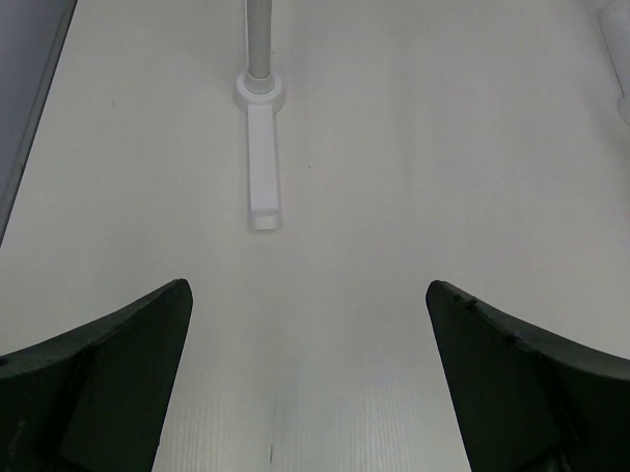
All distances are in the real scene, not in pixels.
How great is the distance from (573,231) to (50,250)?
0.574m

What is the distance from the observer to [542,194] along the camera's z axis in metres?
0.481

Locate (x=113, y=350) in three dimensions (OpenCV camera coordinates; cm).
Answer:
(-4.7, 2.7, 9.3)

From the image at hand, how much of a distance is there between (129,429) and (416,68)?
55.1 cm

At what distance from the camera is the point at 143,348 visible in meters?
0.110

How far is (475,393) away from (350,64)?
50.5 centimetres

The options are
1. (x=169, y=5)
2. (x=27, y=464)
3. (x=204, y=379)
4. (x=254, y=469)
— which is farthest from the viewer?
(x=169, y=5)

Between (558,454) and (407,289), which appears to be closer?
(558,454)

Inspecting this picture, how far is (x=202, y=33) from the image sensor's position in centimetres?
53.8

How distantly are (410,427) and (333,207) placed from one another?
235 millimetres

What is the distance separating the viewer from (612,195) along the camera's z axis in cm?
48.8

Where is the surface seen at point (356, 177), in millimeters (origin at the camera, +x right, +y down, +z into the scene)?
(48, -67, 470)

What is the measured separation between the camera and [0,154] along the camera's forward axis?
45.7cm

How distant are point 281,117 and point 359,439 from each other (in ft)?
1.194

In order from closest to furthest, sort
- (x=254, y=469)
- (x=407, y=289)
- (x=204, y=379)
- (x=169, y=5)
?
1. (x=254, y=469)
2. (x=204, y=379)
3. (x=407, y=289)
4. (x=169, y=5)

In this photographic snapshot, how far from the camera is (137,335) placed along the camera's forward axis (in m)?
0.106

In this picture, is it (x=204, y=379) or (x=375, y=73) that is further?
(x=375, y=73)

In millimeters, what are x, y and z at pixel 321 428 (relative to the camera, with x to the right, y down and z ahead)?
(6, 177, 366)

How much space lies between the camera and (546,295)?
43.2 centimetres

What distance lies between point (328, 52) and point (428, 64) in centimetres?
13.6

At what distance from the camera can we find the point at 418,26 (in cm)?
57.5

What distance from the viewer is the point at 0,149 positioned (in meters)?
0.458

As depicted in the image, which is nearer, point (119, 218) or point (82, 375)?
point (82, 375)
